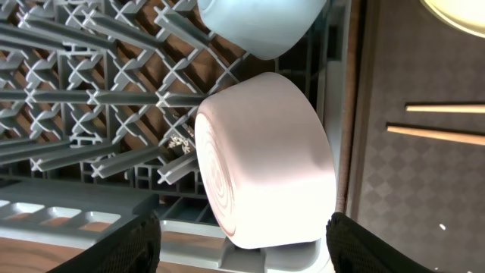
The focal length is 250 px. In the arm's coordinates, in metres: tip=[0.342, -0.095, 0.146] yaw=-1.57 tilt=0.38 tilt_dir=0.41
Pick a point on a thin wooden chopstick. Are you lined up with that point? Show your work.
Thin wooden chopstick: pixel (470, 139)
Going straight down, the gripper lands at: (251, 199)
Offset right in the picture ≈ 0.174 m
Offset up in the picture ≈ 0.022 m
Picture right, in the arm's axes = (cos(yaw), sin(yaw)) = (cos(-1.57), sin(-1.57)) = (0.001, -1.000)
Picture up, in the arm's axes = (-sin(yaw), cos(yaw)) = (1.000, 0.001)
Move = offset right * picture right + offset up * picture up = 0.174 * (0.001, -1.000) + 0.022 * (1.000, 0.001) = (0.022, -0.174) m
Goal = tip + move = (0.342, -0.095) + (0.022, -0.174) = (0.364, -0.269) m
Length of the move = sqrt(0.022^2 + (-0.174)^2) = 0.175 m
Lined up (within 0.02 m)? 0.175 >= 0.02, so no
